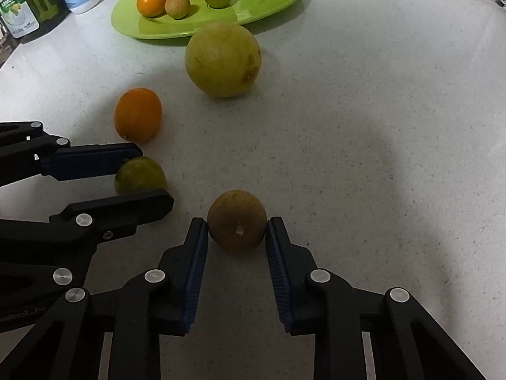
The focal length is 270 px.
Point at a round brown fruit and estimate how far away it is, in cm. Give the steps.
Location: (236, 217)
Opposite edges: (215, 199), (259, 243)
Span in pixels = √((259 - 215)² + (243 - 199)²) = 62 px
Physical span ≈ 2.7 cm
Depth = focal length · physical span / span in pixels = 270 · 2.7 / 62 = 11.8 cm
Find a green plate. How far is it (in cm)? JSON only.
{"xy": [248, 6], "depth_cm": 24.0}
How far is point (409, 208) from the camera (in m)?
0.125
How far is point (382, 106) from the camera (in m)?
0.164
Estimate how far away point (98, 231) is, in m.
0.097
